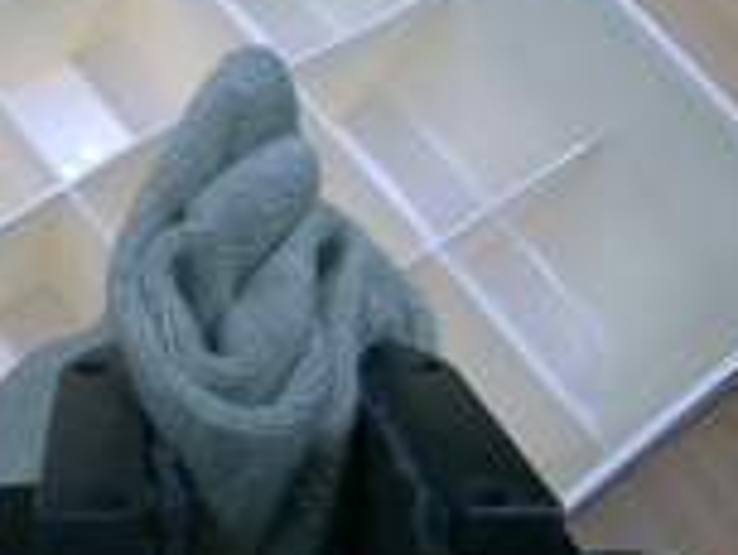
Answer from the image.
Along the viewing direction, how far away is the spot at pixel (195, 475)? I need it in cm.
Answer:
around 8.3cm
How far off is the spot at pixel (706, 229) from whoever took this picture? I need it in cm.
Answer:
around 28.4cm
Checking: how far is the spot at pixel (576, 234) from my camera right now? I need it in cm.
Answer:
around 31.1cm
